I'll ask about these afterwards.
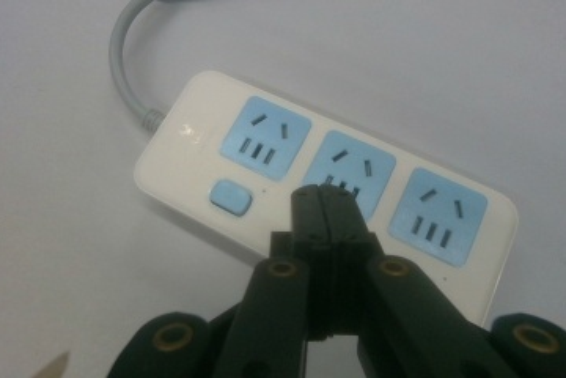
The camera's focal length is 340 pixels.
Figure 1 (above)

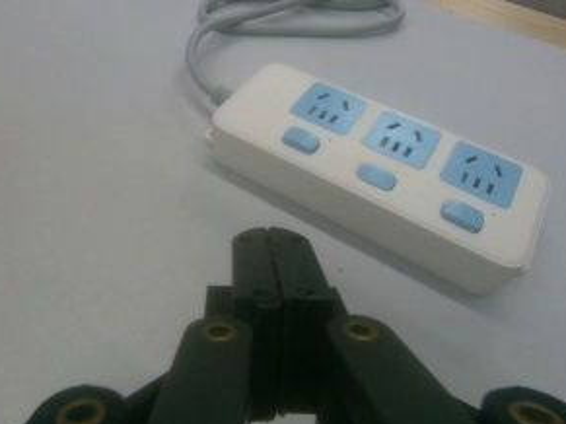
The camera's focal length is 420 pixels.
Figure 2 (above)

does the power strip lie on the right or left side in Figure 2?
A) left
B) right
B
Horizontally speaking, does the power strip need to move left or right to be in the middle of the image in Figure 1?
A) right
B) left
A
